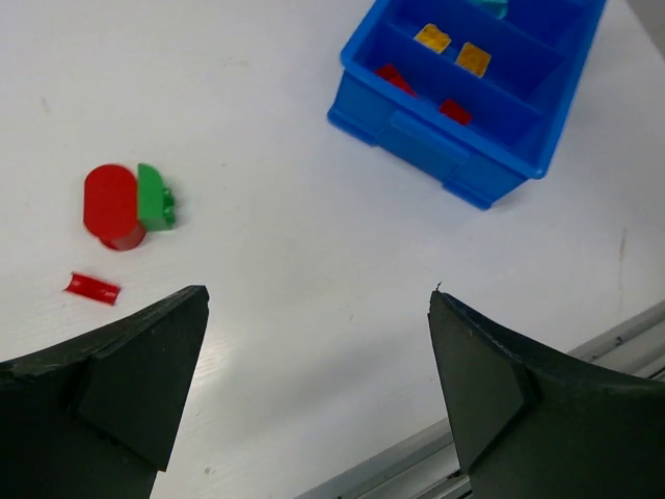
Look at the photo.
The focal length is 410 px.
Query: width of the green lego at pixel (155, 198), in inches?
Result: 1 in
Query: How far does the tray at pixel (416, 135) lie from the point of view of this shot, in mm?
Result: 349 mm
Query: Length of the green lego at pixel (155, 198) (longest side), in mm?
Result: 51 mm
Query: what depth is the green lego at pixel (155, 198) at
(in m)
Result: 0.32 m
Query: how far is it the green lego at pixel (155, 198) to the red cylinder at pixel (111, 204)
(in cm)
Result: 3 cm
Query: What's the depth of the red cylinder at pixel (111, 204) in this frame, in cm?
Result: 31 cm
